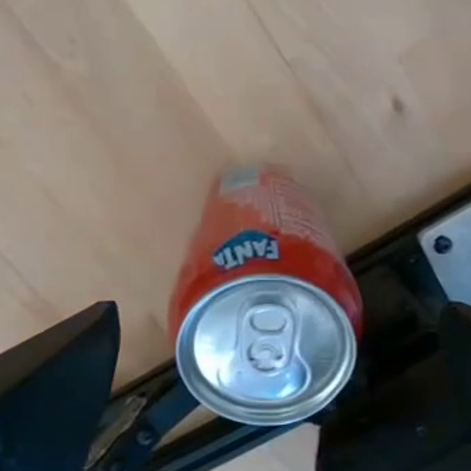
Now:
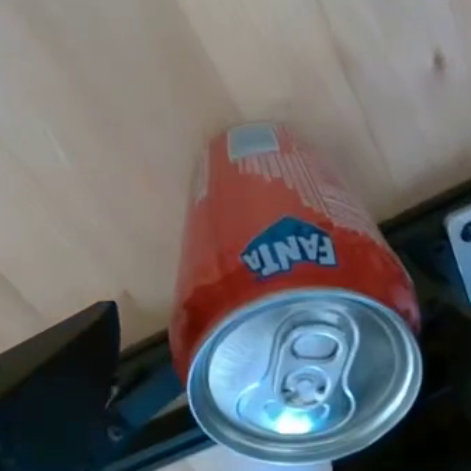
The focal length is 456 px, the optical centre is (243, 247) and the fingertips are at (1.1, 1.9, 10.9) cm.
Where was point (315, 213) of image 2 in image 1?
[269, 225]
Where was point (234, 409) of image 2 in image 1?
[215, 378]
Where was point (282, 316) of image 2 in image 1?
[241, 299]
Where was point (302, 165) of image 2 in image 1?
[272, 192]
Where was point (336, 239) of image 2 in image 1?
[281, 242]
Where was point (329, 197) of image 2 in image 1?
[286, 214]
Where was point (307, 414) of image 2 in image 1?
[272, 379]
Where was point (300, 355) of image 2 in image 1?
[258, 328]
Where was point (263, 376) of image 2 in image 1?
[233, 347]
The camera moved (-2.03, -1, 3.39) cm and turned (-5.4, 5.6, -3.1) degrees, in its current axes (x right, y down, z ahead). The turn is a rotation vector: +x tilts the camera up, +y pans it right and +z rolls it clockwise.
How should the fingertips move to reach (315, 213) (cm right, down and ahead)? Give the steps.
Same point in image 1: (269, 225)
Lens distortion: small
Corrected for the turn = (269, 225) rotated by (5.4, -5.6, 3.1) degrees = (227, 182)
Disparity in x = 227 - 315 = -88 px
Pixels from centre = 227 - 243 = -16 px
Depth = (focal length * move right - pixels from centre * move ahead) / disparity = (456 * (-2.03) - (-16) * 3.39) / (-88) = (-925.68 - (-54.24)) / (-88) = -871.44 / (-88) = 9.9 cm
Right of the camera = (x - centre x) * depth / focal length = (315 - 243) * 9.9 / 456 = 1.6 cm
Down from the camera = (y - centre y) * depth / focal length = (213 - 247) * 9.9 / 456 = -0.7 cm
From the fingertips = (right, down, depth) - fingertips = (1.6, -0.7, 9.9) - (1.1, 1.9, 10.9) = (0.5, -2.6, -1.0) cm
Would closing now pinch that exact spot? no
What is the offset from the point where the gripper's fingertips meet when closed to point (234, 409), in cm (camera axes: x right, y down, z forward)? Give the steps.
Same point in image 1: (215, 378)
Lens distortion: small
Corrected for the turn = (215, 378) rotated by (5.4, -5.6, 3.1) degrees = (165, 331)
Disparity in y = 331 - 409 = -78 px
Pixels from centre = 331 - 247 = 84 px
Depth = (focal length * move down - pixels from centre * move ahead) / disparity = (456 * (-1) - 84 * 3.39) / (-78) = (-456 - 284.76) / (-78) = -740.76 / (-78) = 9.5 cm
Right of the camera = (x - centre x) * depth / focal length = (234 - 243) * 9.5 / 456 = -0.2 cm
Down from the camera = (y - centre y) * depth / focal length = (409 - 247) * 9.5 / 456 = 3.4 cm
From the fingertips = (right, down, depth) - fingertips = (-0.2, 3.4, 9.5) - (1.1, 1.9, 10.9) = (-1.3, 1.5, -1.4) cm
Would closing now pinch that exact spot? yes
